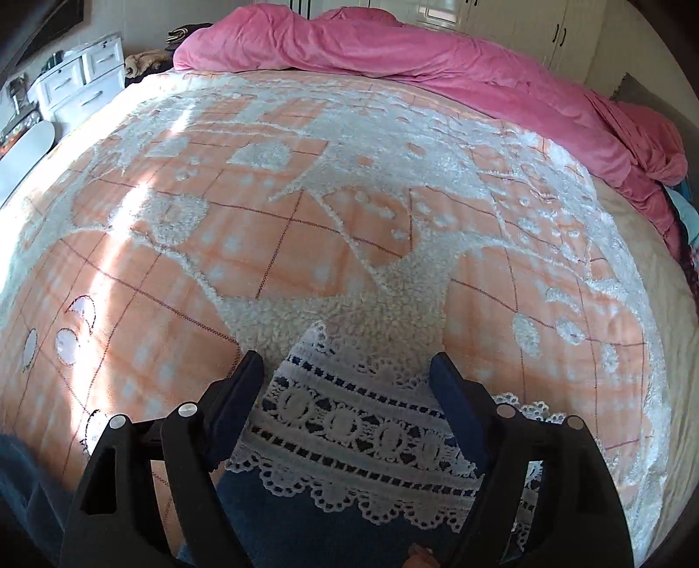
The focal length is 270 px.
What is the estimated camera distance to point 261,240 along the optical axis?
14.8cm

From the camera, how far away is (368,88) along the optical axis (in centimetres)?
34.1

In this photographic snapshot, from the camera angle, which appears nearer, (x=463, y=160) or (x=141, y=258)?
(x=141, y=258)

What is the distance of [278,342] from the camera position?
11.7 centimetres

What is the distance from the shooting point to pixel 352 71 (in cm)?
40.7

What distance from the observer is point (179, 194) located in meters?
0.17

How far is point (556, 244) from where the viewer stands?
0.573 ft

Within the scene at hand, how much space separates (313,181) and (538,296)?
0.18m

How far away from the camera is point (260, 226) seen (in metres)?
0.15

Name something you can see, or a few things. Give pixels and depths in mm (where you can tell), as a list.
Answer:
- white lace hem [363,441]
- pink duvet [393,49]
- bed [306,244]: 148 mm

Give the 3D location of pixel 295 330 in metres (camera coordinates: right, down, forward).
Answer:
(-0.024, 0.020, 0.121)

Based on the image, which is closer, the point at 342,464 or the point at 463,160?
the point at 342,464

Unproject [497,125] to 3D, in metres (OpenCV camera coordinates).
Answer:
(0.236, -0.252, 0.314)

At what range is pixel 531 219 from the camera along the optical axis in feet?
0.61

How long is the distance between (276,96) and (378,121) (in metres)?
0.16

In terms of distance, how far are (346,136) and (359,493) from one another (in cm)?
26.6

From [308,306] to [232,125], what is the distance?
0.24m
